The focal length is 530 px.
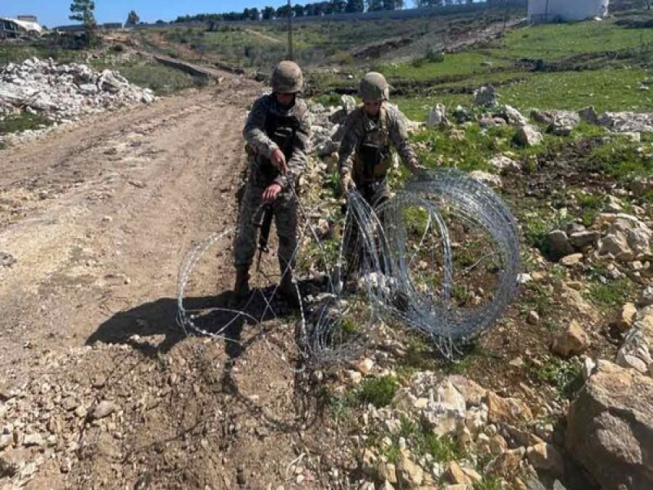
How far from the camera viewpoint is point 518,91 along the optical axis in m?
23.3

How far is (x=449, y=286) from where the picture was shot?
473cm

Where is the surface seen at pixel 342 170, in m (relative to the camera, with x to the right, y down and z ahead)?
(0.16, -0.76, 5.48)

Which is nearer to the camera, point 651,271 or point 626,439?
point 626,439

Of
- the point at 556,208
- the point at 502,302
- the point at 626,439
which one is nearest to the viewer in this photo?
the point at 626,439

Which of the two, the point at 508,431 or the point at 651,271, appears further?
the point at 651,271

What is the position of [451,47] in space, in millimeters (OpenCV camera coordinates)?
(11730, -18587, 50000)

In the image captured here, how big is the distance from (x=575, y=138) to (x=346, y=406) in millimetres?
9817

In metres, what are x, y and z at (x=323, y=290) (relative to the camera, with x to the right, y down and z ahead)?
(-0.04, 0.53, 6.15)

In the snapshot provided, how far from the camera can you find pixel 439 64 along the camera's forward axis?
1448 inches

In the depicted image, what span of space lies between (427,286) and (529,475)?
2.60 m

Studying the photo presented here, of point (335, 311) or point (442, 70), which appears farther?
point (442, 70)

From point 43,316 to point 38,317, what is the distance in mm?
44

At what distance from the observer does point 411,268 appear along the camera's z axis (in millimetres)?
6695

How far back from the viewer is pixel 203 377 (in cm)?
475

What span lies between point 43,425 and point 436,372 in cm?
336

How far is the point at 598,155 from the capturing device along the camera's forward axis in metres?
10.2

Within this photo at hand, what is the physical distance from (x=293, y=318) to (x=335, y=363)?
3.01 feet

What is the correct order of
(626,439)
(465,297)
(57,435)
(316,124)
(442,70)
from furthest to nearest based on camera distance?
(442,70), (316,124), (465,297), (57,435), (626,439)

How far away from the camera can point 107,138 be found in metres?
14.2

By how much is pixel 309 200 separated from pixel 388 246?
3454 mm

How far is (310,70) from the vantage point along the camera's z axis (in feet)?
127

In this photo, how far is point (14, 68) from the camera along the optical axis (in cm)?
2280
